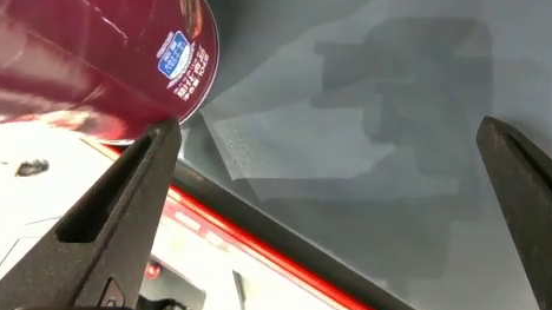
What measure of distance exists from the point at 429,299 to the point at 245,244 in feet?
0.23

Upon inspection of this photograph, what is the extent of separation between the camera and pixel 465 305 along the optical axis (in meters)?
0.14

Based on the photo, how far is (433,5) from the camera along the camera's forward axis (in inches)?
5.74

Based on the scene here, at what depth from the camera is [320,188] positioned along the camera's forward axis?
14.3 centimetres

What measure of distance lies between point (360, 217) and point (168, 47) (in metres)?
0.09

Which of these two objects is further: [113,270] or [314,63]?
[314,63]

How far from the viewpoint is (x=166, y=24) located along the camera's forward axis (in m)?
0.10

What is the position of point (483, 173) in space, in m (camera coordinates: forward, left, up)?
(0.144, -0.079, -0.007)

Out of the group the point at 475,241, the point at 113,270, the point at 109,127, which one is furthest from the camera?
the point at 475,241

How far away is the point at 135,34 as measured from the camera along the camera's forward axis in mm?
94

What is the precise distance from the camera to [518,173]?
0.10 metres

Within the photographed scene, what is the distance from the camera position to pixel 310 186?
14.4cm

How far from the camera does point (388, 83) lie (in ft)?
0.47

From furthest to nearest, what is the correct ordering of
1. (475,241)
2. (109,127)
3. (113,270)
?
(475,241) > (109,127) > (113,270)

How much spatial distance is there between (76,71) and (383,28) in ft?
0.35

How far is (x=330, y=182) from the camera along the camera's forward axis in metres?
0.14

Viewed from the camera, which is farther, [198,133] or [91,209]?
[198,133]

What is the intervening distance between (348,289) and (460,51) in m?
0.10

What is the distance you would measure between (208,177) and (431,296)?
93 millimetres

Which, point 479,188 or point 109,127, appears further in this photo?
point 479,188

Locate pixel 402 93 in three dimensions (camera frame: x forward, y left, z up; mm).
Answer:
(144, -48, 23)

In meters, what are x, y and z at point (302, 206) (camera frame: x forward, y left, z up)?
(0.144, -0.010, -0.019)

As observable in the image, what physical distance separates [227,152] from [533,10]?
134 mm
